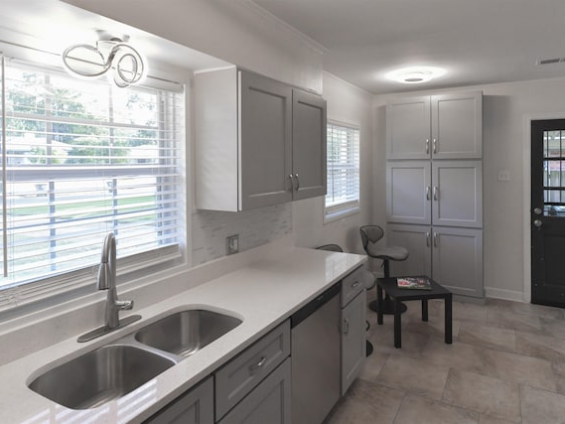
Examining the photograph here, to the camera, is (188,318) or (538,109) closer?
(188,318)

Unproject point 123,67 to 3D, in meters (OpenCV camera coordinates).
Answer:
(-0.67, -0.61, 1.72)

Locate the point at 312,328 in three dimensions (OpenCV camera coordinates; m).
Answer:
(0.15, 0.60, 2.07)

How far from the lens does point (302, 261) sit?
2.74 meters

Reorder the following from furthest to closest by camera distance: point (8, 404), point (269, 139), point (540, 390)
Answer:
point (540, 390), point (269, 139), point (8, 404)

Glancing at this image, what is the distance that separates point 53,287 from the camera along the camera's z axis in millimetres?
1579

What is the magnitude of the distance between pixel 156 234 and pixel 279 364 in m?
0.88

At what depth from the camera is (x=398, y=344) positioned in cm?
331

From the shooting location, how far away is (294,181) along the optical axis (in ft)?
8.18

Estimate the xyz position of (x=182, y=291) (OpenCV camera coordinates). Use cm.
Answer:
(-52, 41, 211)

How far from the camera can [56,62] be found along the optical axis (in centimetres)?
156

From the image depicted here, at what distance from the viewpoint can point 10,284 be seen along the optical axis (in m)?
1.44

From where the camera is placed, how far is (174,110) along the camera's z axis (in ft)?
6.91

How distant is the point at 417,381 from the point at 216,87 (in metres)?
2.35

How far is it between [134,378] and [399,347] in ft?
7.77

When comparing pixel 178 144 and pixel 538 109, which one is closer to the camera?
pixel 178 144

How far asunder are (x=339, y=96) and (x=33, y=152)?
3.12 metres

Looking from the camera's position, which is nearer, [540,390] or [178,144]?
[178,144]

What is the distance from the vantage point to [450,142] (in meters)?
4.29

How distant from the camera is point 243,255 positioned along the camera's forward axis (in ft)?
8.45

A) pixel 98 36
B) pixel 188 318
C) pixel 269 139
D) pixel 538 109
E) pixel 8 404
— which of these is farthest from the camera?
pixel 538 109

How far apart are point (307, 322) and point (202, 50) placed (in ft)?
4.61

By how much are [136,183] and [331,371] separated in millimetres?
1485
